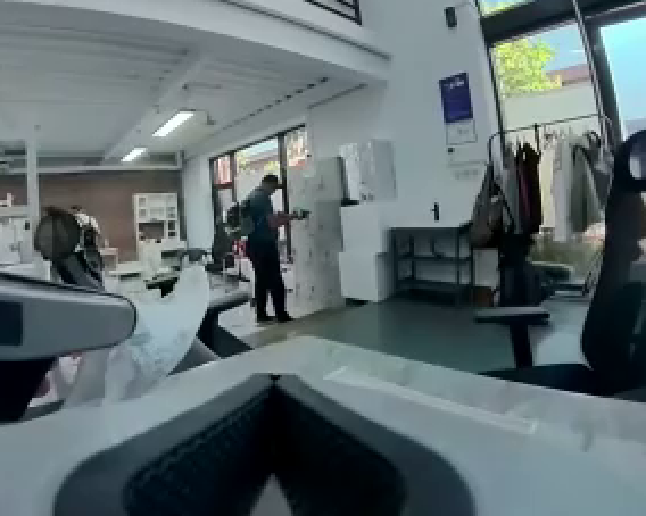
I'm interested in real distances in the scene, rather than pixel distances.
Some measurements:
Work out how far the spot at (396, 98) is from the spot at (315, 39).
114.9 centimeters.
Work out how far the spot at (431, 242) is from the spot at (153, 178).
423.4 centimeters.
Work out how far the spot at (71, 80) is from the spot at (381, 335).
388.4 centimeters.
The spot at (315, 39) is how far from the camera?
271.3 centimeters.
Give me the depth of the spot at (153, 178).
495.7 centimeters.
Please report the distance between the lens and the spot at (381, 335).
275.1 centimeters.
